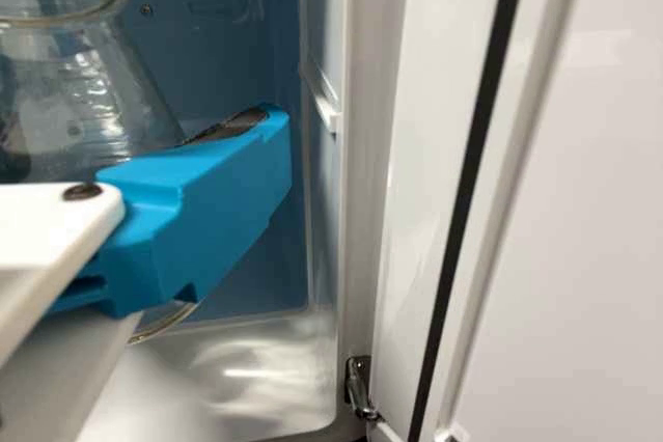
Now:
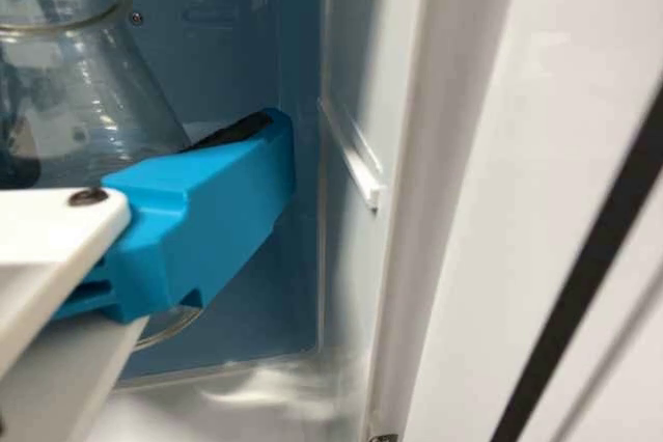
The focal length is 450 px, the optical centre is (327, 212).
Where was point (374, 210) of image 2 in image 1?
[333, 134]
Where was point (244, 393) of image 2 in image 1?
[242, 343]
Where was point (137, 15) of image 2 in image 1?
[147, 7]
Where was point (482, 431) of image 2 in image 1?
[426, 320]
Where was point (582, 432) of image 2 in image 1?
[494, 298]
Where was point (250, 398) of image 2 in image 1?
[247, 347]
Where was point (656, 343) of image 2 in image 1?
[531, 202]
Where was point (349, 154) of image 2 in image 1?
[318, 98]
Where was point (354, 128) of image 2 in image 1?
[320, 74]
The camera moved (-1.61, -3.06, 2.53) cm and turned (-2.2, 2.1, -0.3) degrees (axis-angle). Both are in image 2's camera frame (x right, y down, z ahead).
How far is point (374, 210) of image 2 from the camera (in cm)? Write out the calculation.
Match in image 1: (333, 134)
Lens distortion: small
Corrected for the turn = (333, 134) rotated by (2.2, -2.1, 0.3) degrees = (317, 116)
Disparity in y = 116 - 210 = -94 px
Pixels from centre = 116 - 212 = -96 px
Depth = (focal length * move down - pixels from centre * move ahead) / disparity = (450 * (-3.06) - (-96) * 2.53) / (-94) = (-1377 - (-242.88)) / (-94) = -1134.12 / (-94) = 12.1 cm
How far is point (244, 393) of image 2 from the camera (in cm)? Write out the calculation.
Match in image 1: (242, 343)
Lens distortion: small
Corrected for the turn = (242, 343) rotated by (2.2, -2.1, 0.3) degrees = (225, 325)
Disparity in y = 325 - 393 = -68 px
Pixels from centre = 325 - 212 = 113 px
Depth = (focal length * move down - pixels from centre * move ahead) / disparity = (450 * (-3.06) - 113 * 2.53) / (-68) = (-1377 - 285.89) / (-68) = -1662.89 / (-68) = 24.5 cm
